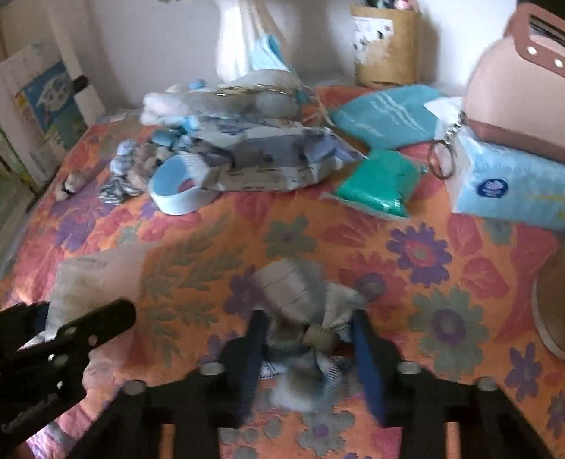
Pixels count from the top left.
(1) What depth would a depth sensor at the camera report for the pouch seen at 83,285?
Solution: approximately 12.1 centimeters
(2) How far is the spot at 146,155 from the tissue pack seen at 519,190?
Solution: approximately 29.2 centimeters
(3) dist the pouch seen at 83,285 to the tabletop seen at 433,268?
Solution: approximately 20.4 centimeters
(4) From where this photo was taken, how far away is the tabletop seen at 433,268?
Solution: approximately 13.4 centimeters
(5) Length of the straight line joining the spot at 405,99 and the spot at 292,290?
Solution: approximately 23.3 centimeters
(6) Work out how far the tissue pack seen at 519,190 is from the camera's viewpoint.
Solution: approximately 11.7 centimeters
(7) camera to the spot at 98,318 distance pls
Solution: approximately 11.0 centimeters
